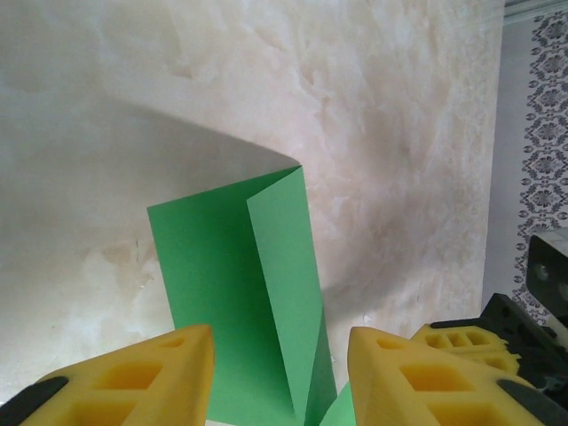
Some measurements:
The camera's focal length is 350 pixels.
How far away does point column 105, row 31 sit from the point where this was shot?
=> About 11.8 cm.
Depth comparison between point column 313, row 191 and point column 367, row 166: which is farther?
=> Point column 367, row 166.
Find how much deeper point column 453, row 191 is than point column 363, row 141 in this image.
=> About 17.9 cm.
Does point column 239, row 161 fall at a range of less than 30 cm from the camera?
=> Yes.
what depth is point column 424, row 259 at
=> About 37.0 cm.
